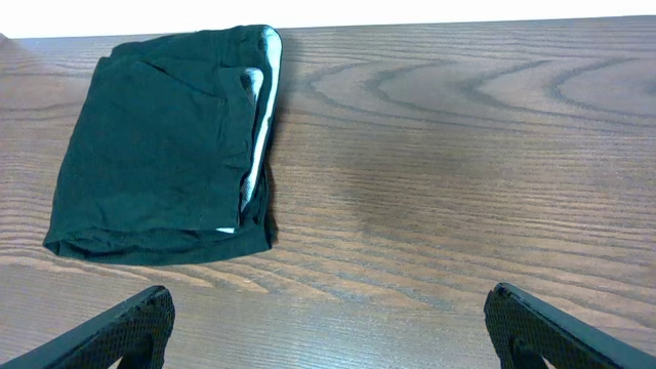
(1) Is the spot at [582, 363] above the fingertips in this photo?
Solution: no
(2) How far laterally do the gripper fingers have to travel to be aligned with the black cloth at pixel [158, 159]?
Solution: left 7.4 inches
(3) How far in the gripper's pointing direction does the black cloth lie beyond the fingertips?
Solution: 10.4 inches
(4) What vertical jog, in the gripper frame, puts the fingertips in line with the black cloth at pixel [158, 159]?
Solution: down 2.4 inches
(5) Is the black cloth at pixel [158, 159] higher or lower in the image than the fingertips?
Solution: higher
